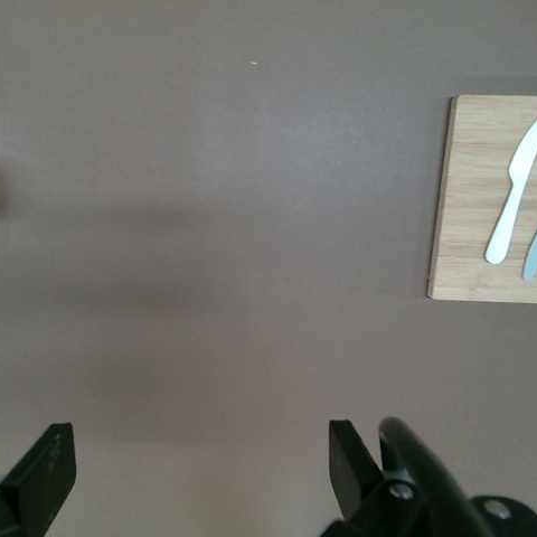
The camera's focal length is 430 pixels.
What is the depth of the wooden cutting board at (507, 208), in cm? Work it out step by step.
Physical size ~ 23.9 cm
Edge pixels: (506, 301), (509, 97)
Size in pixels = sqrt((509 - 506)**2 + (301 - 97)**2) = 204 px
Depth = focal length * physical size / size in pixels = 430 * 23.9 / 204 = 50.4 cm
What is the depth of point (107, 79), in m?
0.502
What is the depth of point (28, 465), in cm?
11.9
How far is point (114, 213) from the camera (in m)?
0.535
